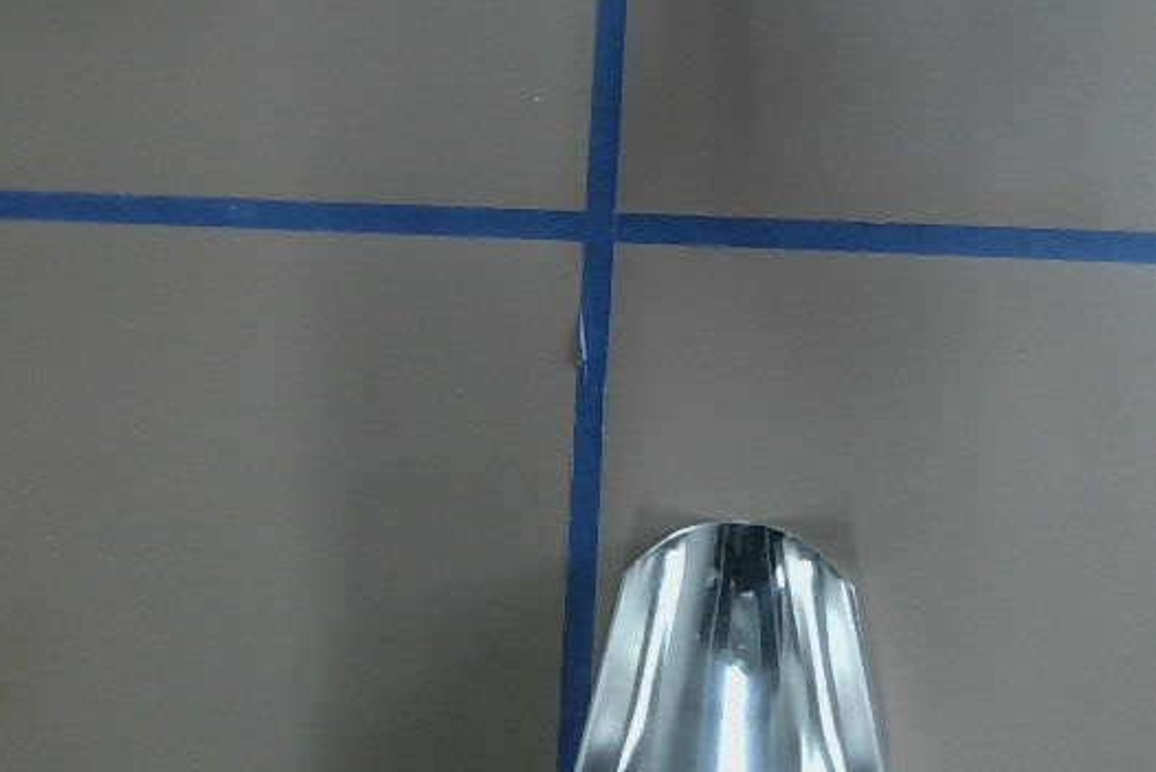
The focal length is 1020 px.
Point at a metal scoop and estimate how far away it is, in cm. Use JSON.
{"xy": [728, 748], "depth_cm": 30.3}
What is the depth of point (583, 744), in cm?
30.7
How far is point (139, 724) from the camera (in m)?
0.334
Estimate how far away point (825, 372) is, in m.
0.327
